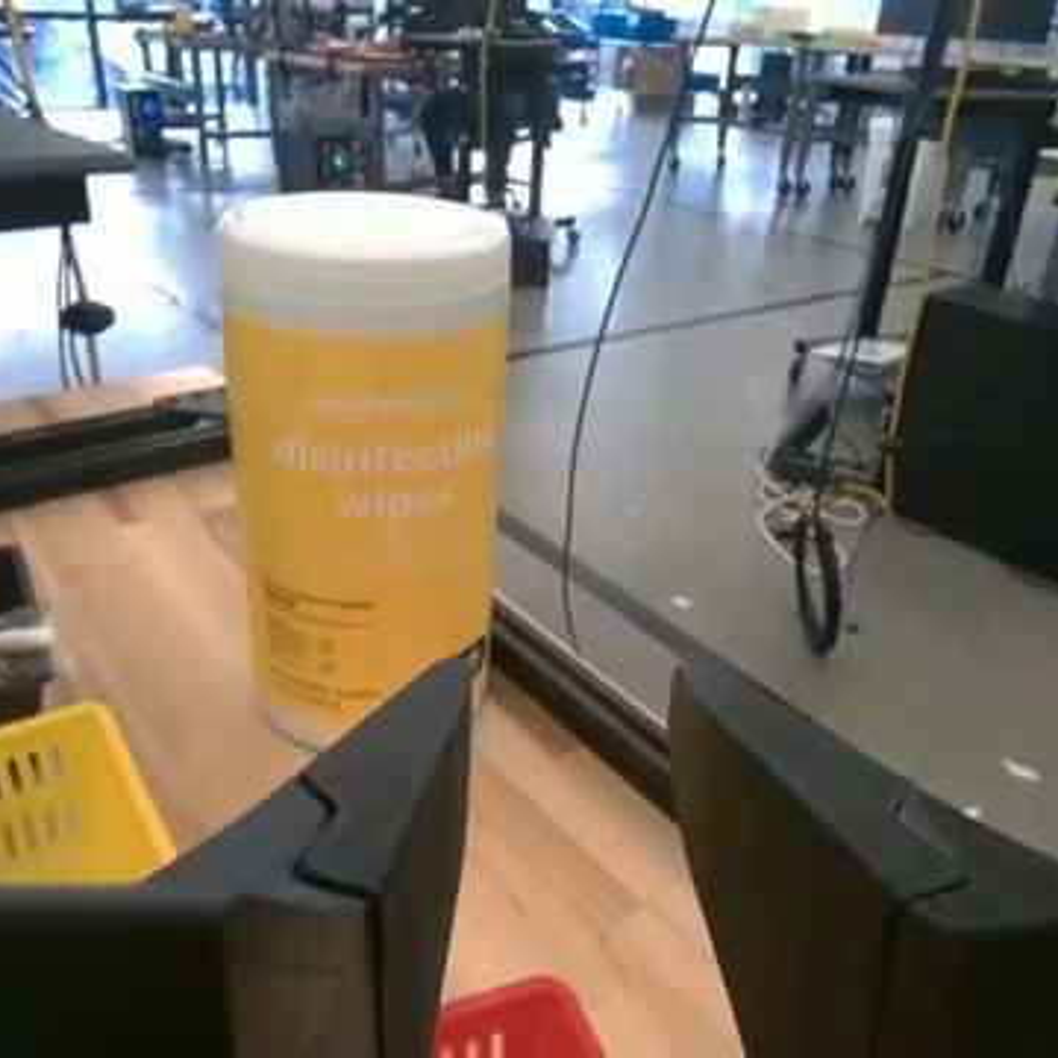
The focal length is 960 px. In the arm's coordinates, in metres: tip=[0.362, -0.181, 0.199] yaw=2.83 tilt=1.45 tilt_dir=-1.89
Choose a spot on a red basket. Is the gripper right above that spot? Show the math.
Red basket: at (527, 1015)
Going straight down, the gripper lands: below the picture
Gap right in the picture ≈ 0.003 m
Gap up in the picture ≈ 0.076 m
Picture right, in the arm's axes = (cos(yaw), sin(yaw)) = (cos(2.83), sin(2.83)) = (-0.952, 0.307)
Picture up, in the arm's axes = (-sin(yaw), cos(yaw)) = (-0.307, -0.952)
Move = gap right · picture right + gap up · picture up = 0.003 · (-0.952, 0.307) + 0.076 · (-0.307, -0.952) = (-0.026, -0.071) m
Target = tip + move = (0.362, -0.181) + (-0.026, -0.071) = (0.336, -0.252) m
Distance to move = √((-0.026)² + (-0.071)²) = 0.076 m
Lined up (within 0.02 m)? 0.076 ≥ 0.02, so no
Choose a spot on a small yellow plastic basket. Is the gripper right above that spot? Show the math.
Small yellow plastic basket: at (13, 806)
Going straight down, the gripper lands: below the picture
Gap right in the picture ≈ -0.176 m
Gap up in the picture ≈ 0.164 m
Picture right, in the arm's axes = (cos(yaw), sin(yaw)) = (cos(2.83), sin(2.83)) = (-0.952, 0.307)
Picture up, in the arm's axes = (-sin(yaw), cos(yaw)) = (-0.307, -0.952)
Move = gap right · picture right + gap up · picture up = -0.176 · (-0.952, 0.307) + 0.164 · (-0.307, -0.952) = (0.117, -0.210) m
Target = tip + move = (0.362, -0.181) + (0.117, -0.210) = (0.479, -0.391) m
Distance to move = √(0.117² + (-0.210)²) = 0.240 m
Lined up (within 0.02 m)? 0.240 ≥ 0.02, so no
